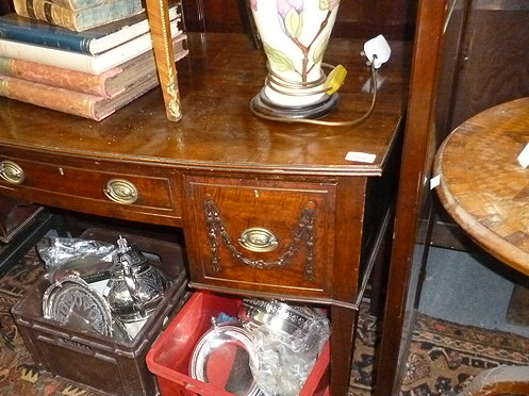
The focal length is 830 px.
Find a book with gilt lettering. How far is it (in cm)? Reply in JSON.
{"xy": [71, 96], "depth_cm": 168.7}
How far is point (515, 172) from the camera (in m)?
1.514
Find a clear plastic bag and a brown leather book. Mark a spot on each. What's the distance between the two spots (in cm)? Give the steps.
Clear plastic bag: pixel (287, 357), depth ~ 193.2 cm
Brown leather book: pixel (83, 79), depth ~ 166.0 cm
Gap in the image plane ~ 73.5 cm
Depth gap = 193.2 - 166.0 = 27.2 cm
Total distance = sqrt(gap in the image plane**2 + depth gap**2) = sqrt(73.5**2 + 27.2**2) = 78.4 cm
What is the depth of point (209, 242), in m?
1.616
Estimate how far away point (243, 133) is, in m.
1.573
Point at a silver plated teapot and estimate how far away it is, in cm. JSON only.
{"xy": [134, 284], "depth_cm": 209.0}
